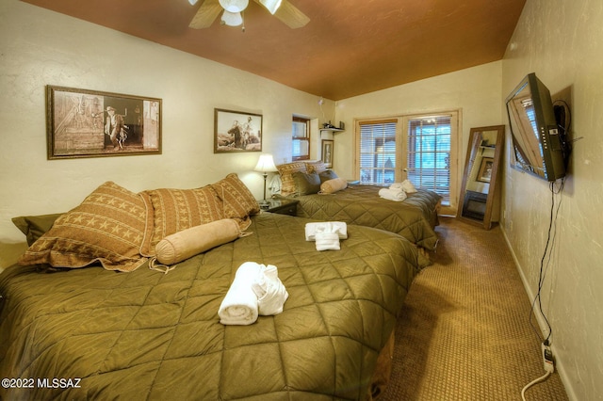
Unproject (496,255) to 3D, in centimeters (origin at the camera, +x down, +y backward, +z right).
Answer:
(66, -317, 232)

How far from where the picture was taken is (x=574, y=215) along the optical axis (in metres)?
1.38

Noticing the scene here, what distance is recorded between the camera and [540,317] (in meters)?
1.87

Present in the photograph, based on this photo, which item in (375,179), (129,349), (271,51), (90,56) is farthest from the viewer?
(375,179)

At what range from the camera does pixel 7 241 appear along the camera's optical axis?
66.4 inches

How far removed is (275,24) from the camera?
234 cm

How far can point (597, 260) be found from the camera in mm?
1118

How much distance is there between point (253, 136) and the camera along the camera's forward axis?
345cm

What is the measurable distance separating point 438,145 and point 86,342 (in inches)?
206

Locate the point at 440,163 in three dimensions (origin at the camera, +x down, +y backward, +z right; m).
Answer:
(-0.67, -4.81, 2.51)

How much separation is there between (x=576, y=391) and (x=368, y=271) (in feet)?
3.69

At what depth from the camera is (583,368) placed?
1.22 meters

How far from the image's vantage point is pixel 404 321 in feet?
6.41

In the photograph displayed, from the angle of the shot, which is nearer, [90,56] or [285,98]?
[90,56]

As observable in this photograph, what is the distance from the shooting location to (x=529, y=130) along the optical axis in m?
1.72

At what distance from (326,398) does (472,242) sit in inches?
142

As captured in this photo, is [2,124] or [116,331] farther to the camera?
[2,124]

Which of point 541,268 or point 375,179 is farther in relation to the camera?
point 375,179

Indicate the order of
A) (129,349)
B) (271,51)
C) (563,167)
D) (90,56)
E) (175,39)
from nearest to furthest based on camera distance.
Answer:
(129,349)
(563,167)
(90,56)
(175,39)
(271,51)

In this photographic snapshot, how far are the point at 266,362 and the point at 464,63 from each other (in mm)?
5015

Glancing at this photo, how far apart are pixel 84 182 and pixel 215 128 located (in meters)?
1.32

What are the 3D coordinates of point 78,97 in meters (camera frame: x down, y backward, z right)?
(-0.73, -1.89, -1.59)

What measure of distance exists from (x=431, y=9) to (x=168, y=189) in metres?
2.93
